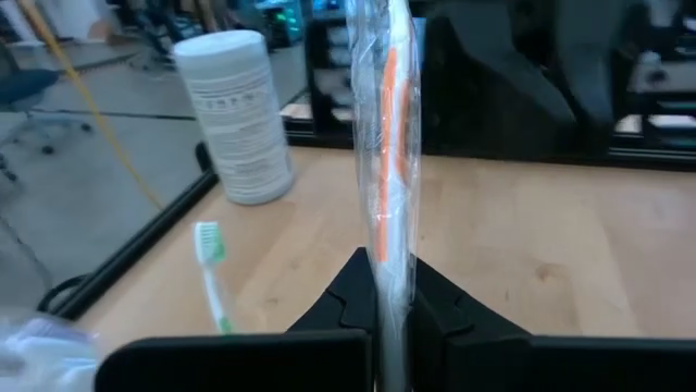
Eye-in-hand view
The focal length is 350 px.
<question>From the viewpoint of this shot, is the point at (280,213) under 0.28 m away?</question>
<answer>nope</answer>
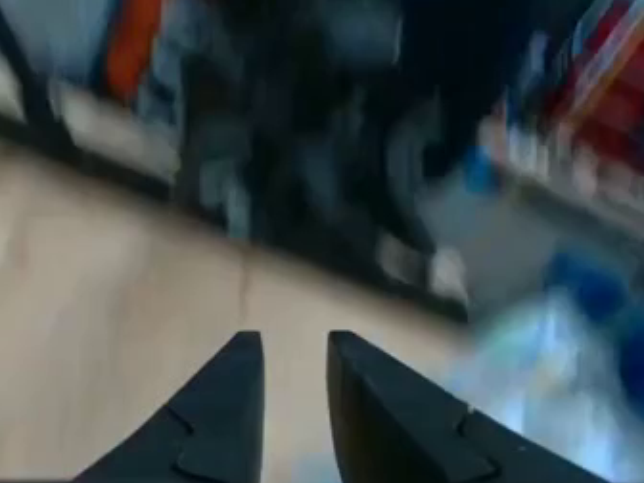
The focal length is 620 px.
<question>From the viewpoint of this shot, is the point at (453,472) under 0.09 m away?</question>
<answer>yep</answer>
